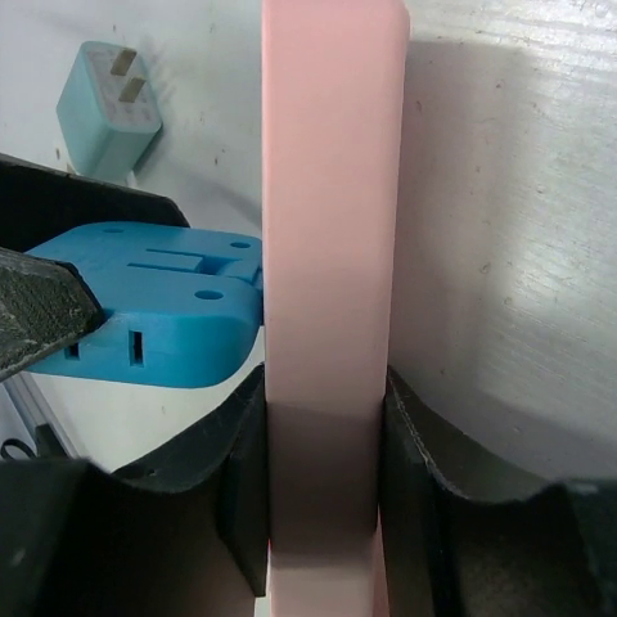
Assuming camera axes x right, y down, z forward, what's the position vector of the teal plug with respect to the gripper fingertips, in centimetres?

(-8.9, -10.2, 5.4)

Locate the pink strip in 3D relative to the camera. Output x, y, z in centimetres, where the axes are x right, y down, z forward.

(0.1, -4.9, 9.2)

